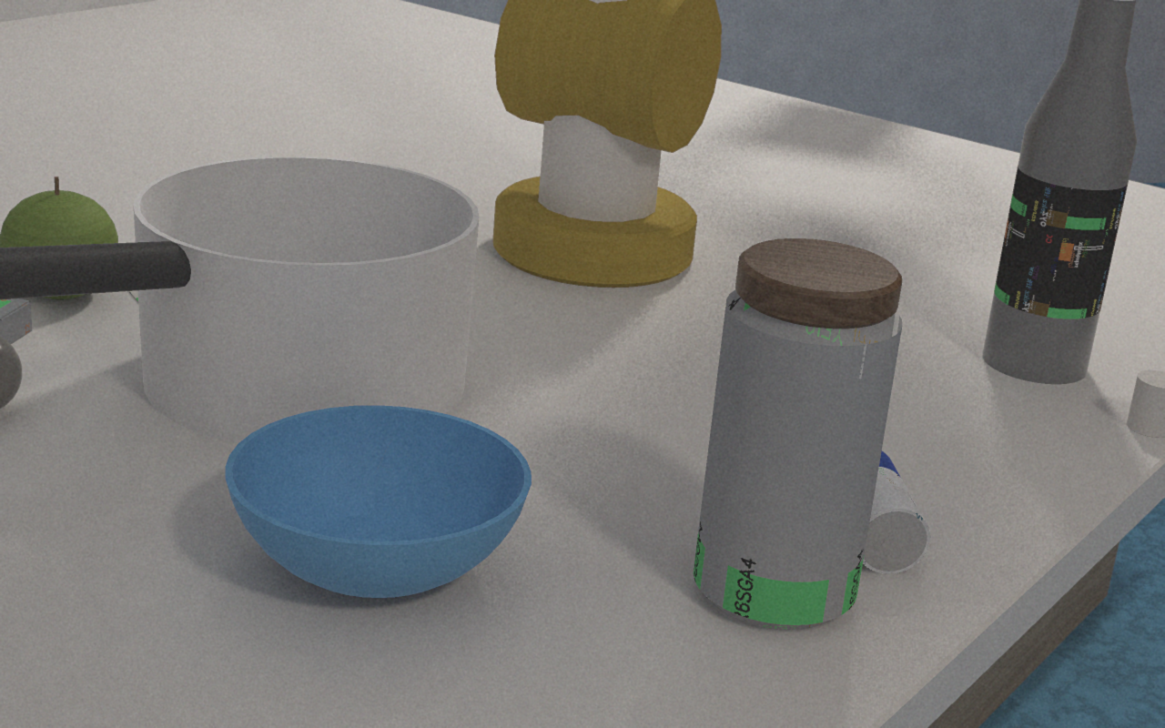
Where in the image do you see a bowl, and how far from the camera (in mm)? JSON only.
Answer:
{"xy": [377, 496], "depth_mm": 750}

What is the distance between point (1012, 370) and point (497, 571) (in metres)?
0.38

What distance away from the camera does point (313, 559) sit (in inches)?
25.68

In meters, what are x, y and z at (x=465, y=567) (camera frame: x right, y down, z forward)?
(-0.047, 0.081, 0.674)

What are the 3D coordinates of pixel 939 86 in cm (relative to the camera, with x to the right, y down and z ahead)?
(93.7, -72.7, 443.8)

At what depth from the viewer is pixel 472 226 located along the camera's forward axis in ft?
2.75

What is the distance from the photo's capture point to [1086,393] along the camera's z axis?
949mm

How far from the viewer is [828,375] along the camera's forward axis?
64.2 cm

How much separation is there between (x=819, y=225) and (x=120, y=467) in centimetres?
58.1

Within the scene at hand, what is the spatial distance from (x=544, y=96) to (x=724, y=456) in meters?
0.41

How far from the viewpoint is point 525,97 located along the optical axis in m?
1.04

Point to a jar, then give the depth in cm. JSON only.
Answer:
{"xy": [797, 430], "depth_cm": 65.2}

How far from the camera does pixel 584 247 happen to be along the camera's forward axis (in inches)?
40.49

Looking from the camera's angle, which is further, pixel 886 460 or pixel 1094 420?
pixel 1094 420

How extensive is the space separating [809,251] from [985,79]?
3977mm

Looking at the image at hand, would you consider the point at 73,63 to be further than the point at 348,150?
Yes

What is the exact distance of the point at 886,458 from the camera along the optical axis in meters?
0.78

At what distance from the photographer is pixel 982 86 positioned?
4.47 metres

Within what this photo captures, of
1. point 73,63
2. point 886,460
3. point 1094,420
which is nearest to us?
point 886,460
